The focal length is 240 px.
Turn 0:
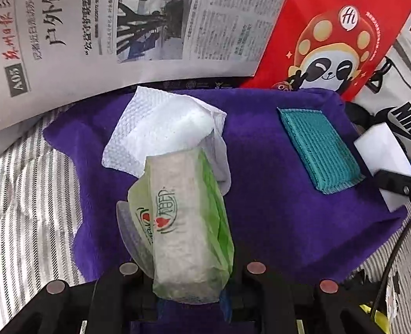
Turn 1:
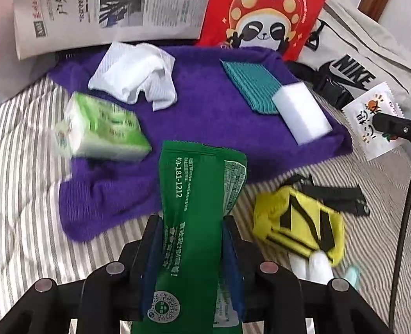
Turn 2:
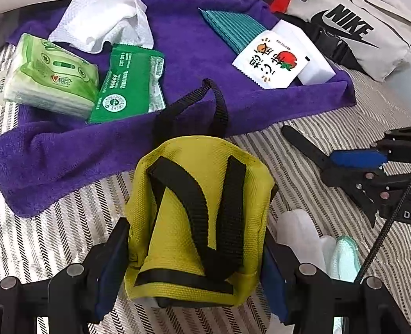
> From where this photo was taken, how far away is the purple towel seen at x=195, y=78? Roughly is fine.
222 millimeters.
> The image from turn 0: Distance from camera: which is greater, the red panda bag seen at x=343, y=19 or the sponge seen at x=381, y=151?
The red panda bag.
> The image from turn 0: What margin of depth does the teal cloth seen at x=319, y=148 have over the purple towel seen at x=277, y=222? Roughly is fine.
50 millimeters.
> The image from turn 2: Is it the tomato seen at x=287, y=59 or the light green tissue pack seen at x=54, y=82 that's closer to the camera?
The light green tissue pack.
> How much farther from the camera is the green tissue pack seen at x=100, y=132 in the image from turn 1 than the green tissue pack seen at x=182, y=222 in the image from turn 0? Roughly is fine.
96 millimeters.
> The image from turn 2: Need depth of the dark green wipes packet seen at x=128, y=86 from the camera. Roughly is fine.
169 millimeters.
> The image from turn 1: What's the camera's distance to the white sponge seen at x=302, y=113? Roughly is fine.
284 millimeters.
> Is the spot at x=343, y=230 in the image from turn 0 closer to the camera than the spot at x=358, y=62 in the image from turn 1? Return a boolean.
True
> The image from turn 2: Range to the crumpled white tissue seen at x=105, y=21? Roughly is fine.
194 millimeters.
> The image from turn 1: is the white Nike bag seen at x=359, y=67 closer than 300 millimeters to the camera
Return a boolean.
False
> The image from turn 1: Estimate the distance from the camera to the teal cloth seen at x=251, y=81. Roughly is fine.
336 millimeters.
